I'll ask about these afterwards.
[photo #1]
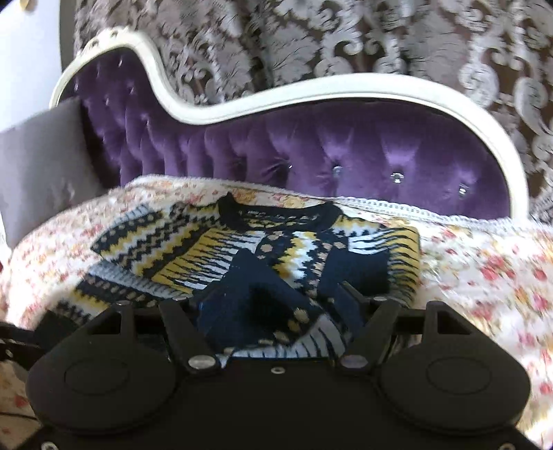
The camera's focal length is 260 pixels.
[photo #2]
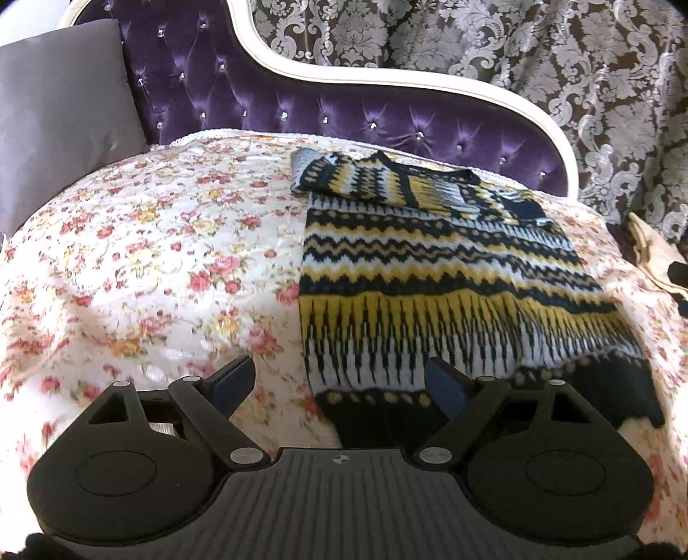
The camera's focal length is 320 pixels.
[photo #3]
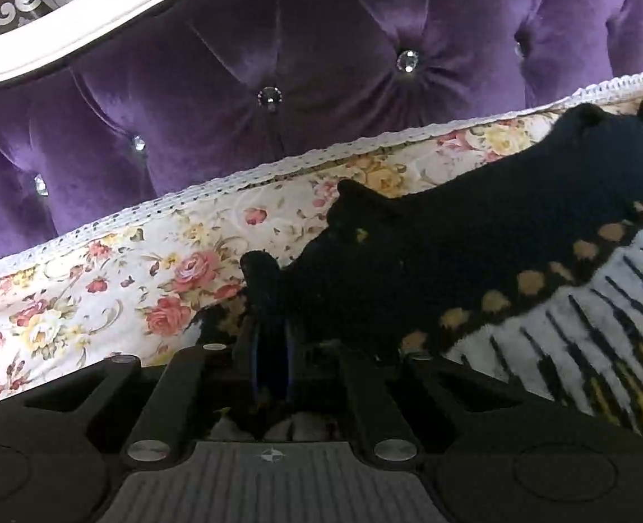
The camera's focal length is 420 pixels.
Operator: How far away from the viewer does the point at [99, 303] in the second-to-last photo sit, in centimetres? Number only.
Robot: 23.6
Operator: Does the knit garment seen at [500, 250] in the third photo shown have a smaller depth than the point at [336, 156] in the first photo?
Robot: Yes
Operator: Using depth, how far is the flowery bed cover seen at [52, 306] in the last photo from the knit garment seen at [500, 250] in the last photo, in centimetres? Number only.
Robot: 23.3
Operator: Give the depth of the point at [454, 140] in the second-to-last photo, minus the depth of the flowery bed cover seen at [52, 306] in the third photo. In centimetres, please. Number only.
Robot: 35.3
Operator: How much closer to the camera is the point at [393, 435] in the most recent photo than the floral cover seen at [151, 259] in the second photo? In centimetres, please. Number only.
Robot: 21.8
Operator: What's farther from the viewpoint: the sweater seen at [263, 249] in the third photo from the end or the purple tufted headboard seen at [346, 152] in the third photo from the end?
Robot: purple tufted headboard
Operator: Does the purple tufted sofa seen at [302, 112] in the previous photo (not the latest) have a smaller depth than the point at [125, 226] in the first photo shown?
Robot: No
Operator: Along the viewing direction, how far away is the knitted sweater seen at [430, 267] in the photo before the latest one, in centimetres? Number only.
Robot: 30.1
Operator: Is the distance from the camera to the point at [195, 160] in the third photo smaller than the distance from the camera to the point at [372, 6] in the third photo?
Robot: No
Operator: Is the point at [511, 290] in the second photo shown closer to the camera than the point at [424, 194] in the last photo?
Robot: No
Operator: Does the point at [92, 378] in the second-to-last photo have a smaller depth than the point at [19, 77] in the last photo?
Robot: Yes
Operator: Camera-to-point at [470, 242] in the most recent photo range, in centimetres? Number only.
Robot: 15.0
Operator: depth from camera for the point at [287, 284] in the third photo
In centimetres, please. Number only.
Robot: 15.4
